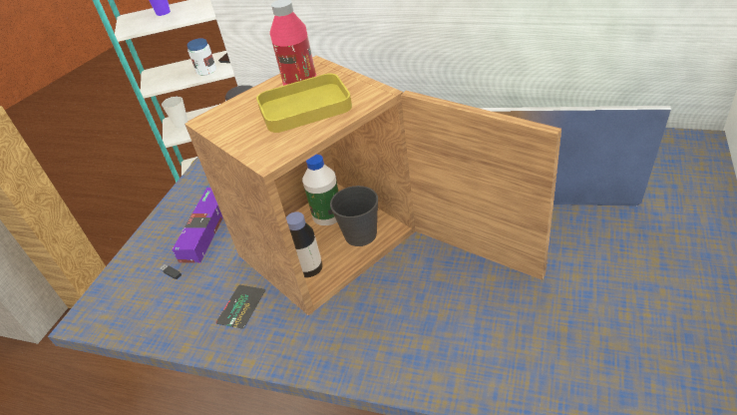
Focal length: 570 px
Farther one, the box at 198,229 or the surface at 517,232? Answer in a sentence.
I think the box at 198,229.
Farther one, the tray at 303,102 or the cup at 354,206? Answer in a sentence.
I think the cup.
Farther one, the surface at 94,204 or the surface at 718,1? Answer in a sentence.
I think the surface at 94,204.
